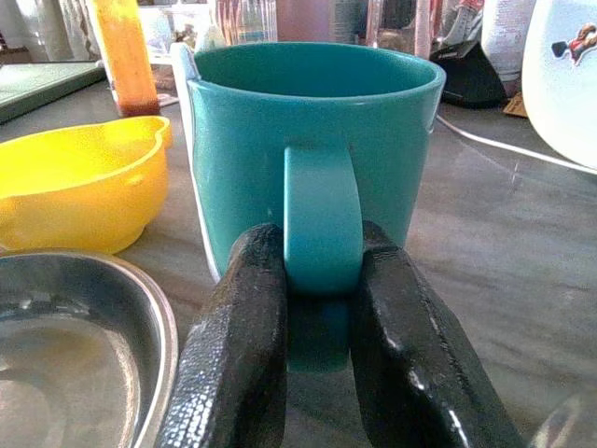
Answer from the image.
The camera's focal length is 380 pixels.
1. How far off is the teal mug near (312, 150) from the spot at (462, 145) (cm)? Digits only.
29.1
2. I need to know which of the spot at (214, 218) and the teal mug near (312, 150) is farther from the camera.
spot at (214, 218)
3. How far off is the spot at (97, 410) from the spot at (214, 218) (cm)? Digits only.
8.1
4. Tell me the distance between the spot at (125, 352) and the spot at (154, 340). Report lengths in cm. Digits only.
1.9
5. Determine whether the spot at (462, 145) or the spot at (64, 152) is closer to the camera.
spot at (64, 152)
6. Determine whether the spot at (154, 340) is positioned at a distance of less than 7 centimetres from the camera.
No
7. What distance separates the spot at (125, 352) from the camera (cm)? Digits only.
14.7
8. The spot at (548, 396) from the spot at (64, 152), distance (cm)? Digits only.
28.4
